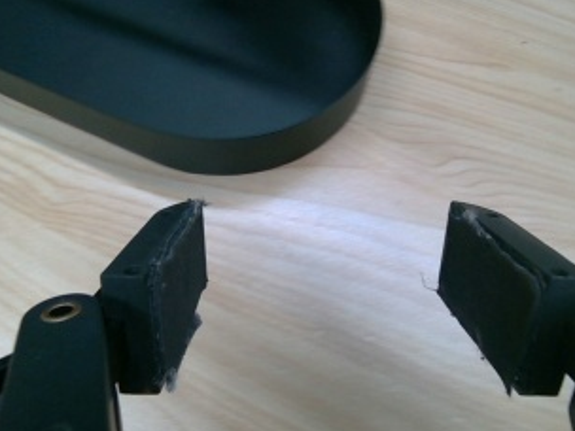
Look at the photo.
(1) Determine the distance from the point at (118, 80) to the point at (72, 68). In centimeters, please. Format: JSON
Solution: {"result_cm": 2.5}
(2) Determine the distance from the point at (517, 131) to the point at (322, 250). In centimeters, please. Format: JSON
Solution: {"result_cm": 12.0}
(3) Determine the distance from the point at (31, 329) to the point at (86, 116). In centimeters, please. Format: JSON
Solution: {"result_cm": 13.8}
(4) The point at (86, 116) is it farther from camera than the point at (517, 131)? Format: JSON
Solution: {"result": false}
(5) From where this photo was taken, how far away is the point at (470, 21) in centimeters? Format: JSON
Solution: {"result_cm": 23.5}
(6) The point at (72, 68) is how far from the camera in centimeters? Format: JSON
Solution: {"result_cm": 20.8}
(7) Find the depth of the point at (31, 329). In centimeters, please. Format: JSON
Solution: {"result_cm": 6.3}
